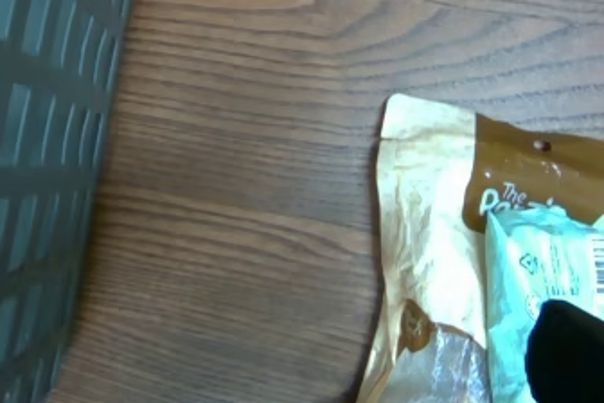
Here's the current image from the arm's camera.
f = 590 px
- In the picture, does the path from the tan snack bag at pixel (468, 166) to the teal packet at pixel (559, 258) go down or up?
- down
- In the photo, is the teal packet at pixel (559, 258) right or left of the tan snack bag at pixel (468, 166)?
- right
